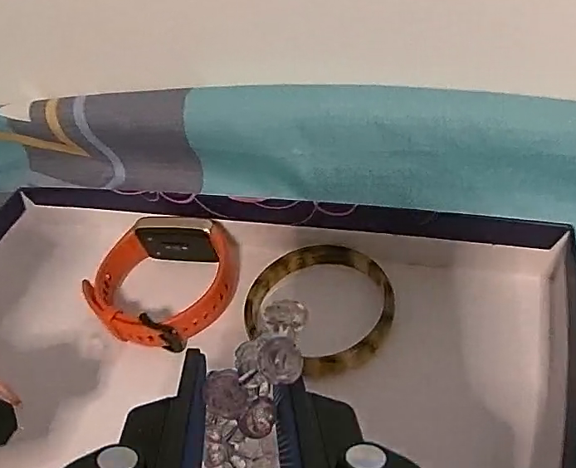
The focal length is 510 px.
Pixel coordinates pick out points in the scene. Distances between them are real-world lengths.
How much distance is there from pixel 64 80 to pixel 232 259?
0.20 meters

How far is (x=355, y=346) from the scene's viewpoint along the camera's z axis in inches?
7.30

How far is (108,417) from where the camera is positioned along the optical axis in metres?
0.19

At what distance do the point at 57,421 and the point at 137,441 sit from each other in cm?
13.9

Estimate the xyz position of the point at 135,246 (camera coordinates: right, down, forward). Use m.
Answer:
(-0.075, 0.006, 0.242)

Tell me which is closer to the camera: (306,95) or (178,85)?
(306,95)

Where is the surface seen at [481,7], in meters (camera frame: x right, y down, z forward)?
(0.091, -0.103, 0.206)

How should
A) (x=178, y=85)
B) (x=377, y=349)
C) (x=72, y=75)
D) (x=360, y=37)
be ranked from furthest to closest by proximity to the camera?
(x=72, y=75)
(x=178, y=85)
(x=360, y=37)
(x=377, y=349)

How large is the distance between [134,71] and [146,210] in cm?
10.6

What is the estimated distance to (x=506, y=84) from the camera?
0.23 meters

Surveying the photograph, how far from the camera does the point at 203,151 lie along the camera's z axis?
29.5 centimetres

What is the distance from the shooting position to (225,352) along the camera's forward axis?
20.6 centimetres

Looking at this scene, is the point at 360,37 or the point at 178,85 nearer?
the point at 360,37

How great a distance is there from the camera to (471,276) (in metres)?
0.20

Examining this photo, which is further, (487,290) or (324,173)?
(324,173)

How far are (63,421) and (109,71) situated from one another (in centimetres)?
22.2

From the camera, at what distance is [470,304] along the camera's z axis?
197 millimetres

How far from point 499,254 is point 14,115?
345mm

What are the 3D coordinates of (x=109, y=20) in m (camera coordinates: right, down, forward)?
(-0.107, -0.132, 0.278)

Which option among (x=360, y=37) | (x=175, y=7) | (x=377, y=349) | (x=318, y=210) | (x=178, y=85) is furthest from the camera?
(x=178, y=85)

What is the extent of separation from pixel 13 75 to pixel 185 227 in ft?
0.76

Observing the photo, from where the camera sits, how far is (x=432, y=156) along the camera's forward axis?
0.804ft

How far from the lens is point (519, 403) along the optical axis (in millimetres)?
164
